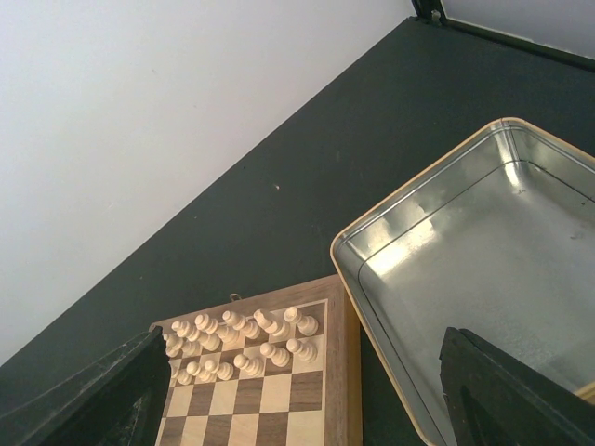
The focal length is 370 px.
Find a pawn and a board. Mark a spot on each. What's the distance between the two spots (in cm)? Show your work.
Pawn: at (304, 350), depth ≈ 30.2 cm
Board: at (298, 403), depth ≈ 28.6 cm
Difference across the image ≈ 3.7 cm
Depth difference = 30.2 − 28.6 = 1.6 cm
Distance = √(difference across the image² + depth difference²) = √(3.7² + 1.6²) = 4.0 cm
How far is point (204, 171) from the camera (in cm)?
66.5
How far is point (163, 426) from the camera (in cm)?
36.0
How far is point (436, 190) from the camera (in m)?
0.319
